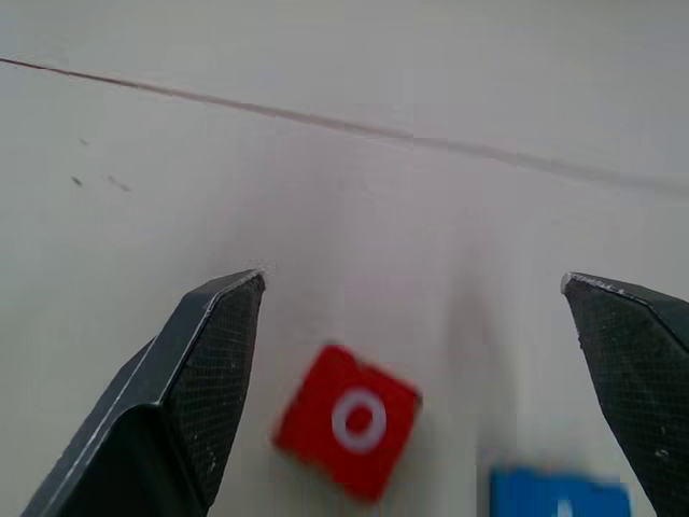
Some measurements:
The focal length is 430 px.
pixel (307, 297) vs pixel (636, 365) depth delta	6 centimetres.
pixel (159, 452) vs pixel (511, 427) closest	Pixel (159, 452).
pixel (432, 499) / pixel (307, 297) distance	6 centimetres.
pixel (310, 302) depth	13 centimetres.
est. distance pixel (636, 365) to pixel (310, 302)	8 centimetres.
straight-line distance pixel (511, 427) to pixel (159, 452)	9 centimetres.
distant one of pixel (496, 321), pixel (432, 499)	Pixel (496, 321).
